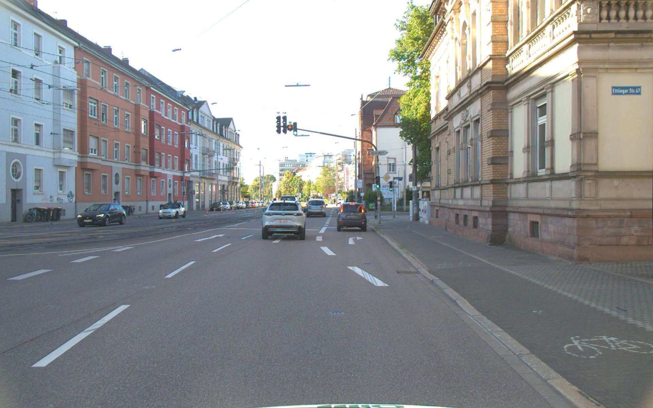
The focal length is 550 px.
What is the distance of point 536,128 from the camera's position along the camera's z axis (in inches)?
636

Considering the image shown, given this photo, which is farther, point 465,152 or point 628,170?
point 465,152

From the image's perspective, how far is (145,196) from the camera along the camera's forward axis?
6654 centimetres

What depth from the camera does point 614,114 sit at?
12.8 metres

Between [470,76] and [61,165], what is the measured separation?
123 ft

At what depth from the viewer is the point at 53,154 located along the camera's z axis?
45.3m

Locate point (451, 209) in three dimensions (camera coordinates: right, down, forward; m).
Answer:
(5.43, 0.40, 25.02)

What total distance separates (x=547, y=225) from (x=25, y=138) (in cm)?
3960

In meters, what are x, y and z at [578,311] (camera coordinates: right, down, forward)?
(3.22, 1.39, 7.16)

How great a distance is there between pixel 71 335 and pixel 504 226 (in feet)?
48.5

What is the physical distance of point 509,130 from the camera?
18.0 meters

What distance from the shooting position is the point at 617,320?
6.60 meters

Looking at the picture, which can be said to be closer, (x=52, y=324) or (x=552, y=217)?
(x=52, y=324)

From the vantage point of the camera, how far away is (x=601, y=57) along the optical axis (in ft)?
41.8

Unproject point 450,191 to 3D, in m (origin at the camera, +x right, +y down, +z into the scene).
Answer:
(5.49, -0.42, 25.34)

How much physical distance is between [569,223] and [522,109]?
500 cm

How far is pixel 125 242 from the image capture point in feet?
62.5

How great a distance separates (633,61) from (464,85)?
946 cm

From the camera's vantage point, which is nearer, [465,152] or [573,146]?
[573,146]

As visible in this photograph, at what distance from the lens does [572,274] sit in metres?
10.5

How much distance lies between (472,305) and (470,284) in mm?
1669

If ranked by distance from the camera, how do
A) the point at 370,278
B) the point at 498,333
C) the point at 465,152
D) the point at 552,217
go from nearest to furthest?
the point at 498,333
the point at 370,278
the point at 552,217
the point at 465,152

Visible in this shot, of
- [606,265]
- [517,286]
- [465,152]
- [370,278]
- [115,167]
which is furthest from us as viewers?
[115,167]
